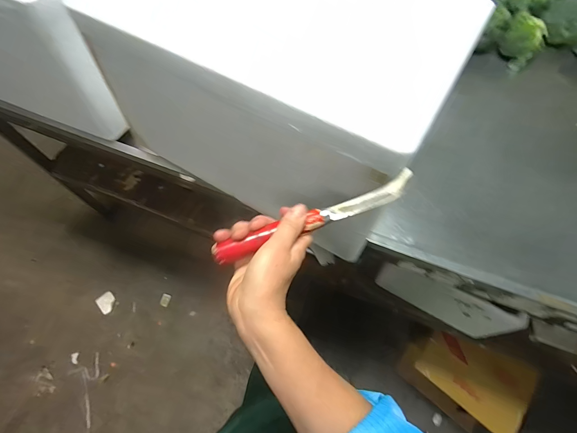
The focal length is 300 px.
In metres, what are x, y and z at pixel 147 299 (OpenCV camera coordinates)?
(-0.634, 0.371, 1.353)

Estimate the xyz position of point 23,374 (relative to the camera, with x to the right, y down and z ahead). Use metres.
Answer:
(-1.088, 0.648, 1.237)

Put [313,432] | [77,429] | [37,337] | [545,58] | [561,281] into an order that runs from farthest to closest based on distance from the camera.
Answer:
[37,337] > [77,429] > [545,58] > [561,281] > [313,432]

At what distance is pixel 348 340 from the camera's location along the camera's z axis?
130.3cm

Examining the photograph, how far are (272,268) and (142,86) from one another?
55.6 cm

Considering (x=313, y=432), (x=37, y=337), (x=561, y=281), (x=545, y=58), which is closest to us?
(x=313, y=432)

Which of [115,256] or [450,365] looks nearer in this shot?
[450,365]

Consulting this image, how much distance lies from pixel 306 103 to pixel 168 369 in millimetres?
1176

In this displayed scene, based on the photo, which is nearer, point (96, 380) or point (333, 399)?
point (333, 399)

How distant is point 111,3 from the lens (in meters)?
0.507

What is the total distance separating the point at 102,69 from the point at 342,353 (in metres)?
1.287

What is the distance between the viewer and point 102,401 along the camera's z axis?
46.77 inches

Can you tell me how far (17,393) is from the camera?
47.68 inches

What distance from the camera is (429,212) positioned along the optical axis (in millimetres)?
702

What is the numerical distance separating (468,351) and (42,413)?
5.240ft

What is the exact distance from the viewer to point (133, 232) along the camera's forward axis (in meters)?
1.428

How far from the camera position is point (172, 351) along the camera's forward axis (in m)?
1.270

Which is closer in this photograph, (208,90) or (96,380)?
(208,90)

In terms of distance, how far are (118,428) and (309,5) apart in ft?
5.072

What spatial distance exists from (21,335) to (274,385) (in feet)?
5.204

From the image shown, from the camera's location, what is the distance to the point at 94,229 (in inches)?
57.73

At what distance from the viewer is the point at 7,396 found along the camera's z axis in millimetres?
1212

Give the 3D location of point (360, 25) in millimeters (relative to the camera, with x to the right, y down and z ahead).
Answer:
(156, -416, 656)
